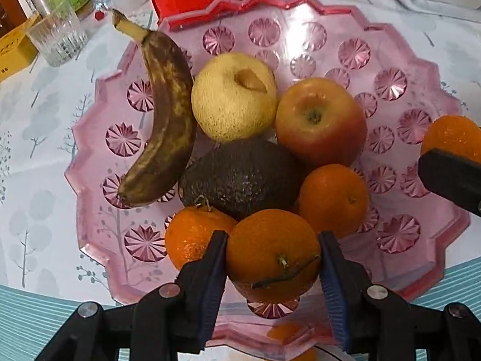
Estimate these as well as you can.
Moving the bowl located at x=406, y=224 horizontally to reach the tangerine: right or left?
left
Destination is the bowl located at x=406, y=224. Moving the tangerine there: closer to the camera or farther from the camera?
farther
Is the tangerine skinnier than 2.6 cm? (yes/no)
no
